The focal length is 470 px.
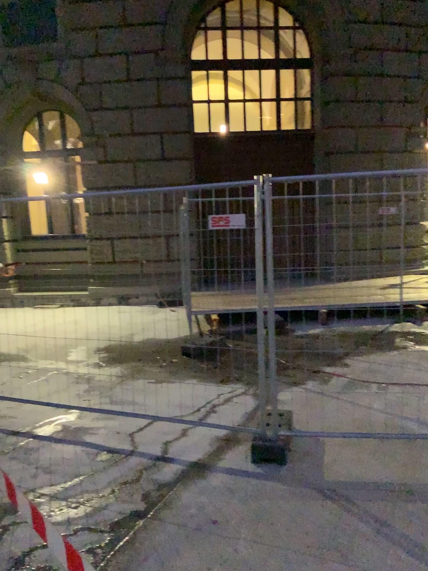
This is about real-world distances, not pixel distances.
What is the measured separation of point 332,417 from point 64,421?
2.23 metres

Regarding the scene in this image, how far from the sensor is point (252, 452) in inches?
133

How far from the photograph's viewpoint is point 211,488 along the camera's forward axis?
2.96m

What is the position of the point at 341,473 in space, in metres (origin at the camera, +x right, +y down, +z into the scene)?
(0.83, 1.25, 3.07)

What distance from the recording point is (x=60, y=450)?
11.5 ft

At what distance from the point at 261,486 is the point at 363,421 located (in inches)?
48.1

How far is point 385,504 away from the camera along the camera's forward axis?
272cm

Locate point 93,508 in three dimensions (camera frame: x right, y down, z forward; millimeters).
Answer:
(-699, 1342, 2773)

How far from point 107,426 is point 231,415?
105 cm

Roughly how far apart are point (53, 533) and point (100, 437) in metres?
1.17

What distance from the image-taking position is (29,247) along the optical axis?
4.08 meters

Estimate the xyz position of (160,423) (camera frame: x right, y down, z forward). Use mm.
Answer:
(-441, 1213, 3977)

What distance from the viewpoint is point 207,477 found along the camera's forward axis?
3.10 meters

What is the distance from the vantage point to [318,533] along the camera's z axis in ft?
8.21

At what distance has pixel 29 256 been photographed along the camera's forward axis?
4086 millimetres

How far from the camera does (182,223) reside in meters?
3.47
